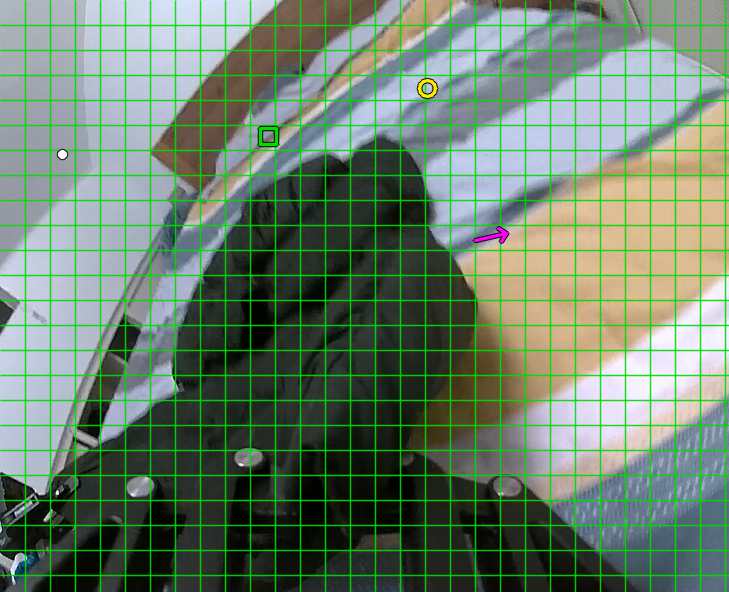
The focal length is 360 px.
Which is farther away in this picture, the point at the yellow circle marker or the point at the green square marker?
the point at the green square marker
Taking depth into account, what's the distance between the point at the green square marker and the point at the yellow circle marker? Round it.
about 1.1 m
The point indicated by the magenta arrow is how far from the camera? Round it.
about 0.3 m
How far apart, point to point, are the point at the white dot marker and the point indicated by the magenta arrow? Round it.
about 2.5 m
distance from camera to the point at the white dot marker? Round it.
about 1.5 m
